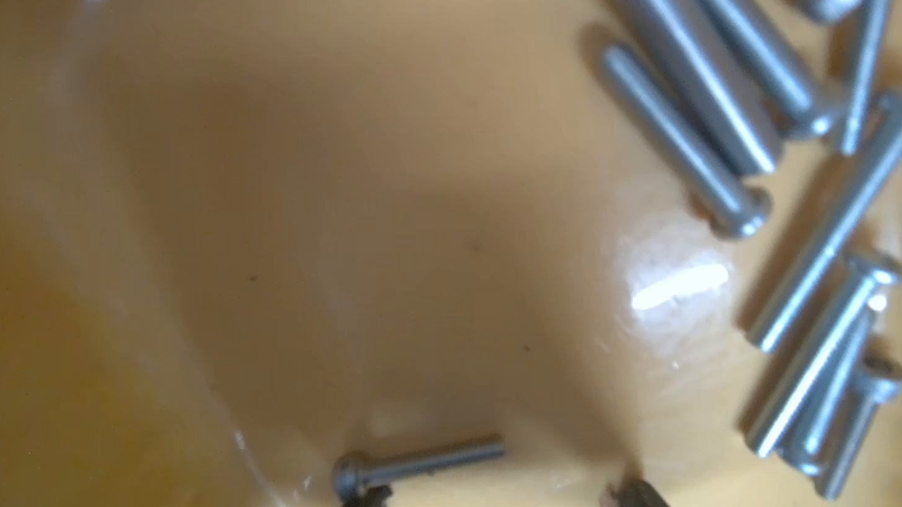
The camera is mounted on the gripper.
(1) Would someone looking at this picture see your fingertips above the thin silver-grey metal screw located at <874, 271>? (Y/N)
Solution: N
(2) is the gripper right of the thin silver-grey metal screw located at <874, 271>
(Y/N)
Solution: N
